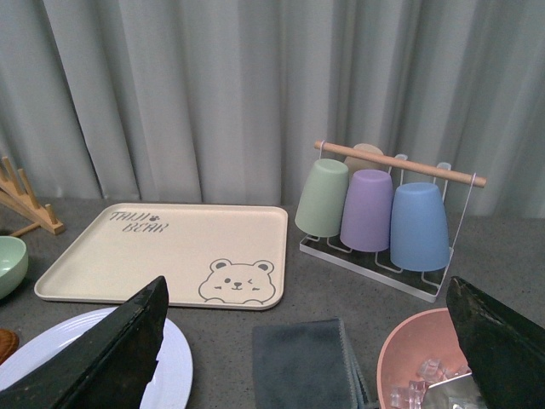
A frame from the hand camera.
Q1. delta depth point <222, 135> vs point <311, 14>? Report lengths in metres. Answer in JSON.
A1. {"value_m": 0.106}

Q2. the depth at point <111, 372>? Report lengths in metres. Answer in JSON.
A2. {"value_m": 0.072}

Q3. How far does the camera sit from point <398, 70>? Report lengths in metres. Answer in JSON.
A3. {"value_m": 0.605}

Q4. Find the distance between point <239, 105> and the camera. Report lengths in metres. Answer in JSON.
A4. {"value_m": 0.627}

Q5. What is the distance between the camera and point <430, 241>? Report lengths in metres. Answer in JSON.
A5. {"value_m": 0.446}

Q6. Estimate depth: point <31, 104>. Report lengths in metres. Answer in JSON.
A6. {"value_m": 0.657}

